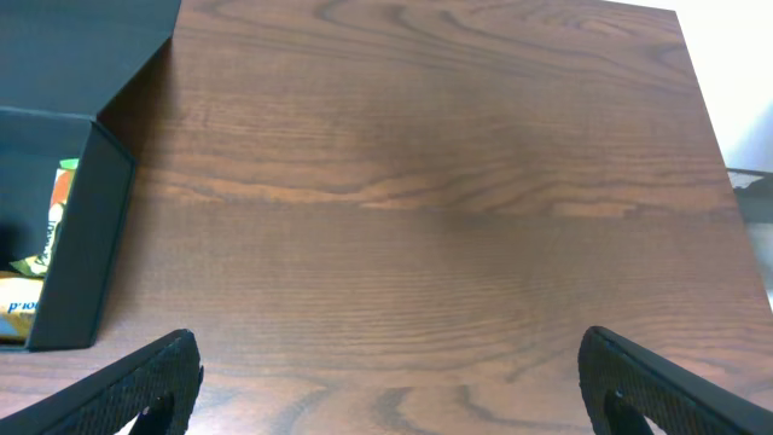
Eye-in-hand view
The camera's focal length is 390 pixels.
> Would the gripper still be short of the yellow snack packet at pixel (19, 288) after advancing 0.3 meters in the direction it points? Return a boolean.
false
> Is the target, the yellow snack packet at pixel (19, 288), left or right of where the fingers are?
left
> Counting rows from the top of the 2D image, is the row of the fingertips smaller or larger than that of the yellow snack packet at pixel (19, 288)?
larger
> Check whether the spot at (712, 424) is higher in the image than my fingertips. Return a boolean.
false
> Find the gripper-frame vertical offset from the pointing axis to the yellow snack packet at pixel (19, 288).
down: 0.117 meters
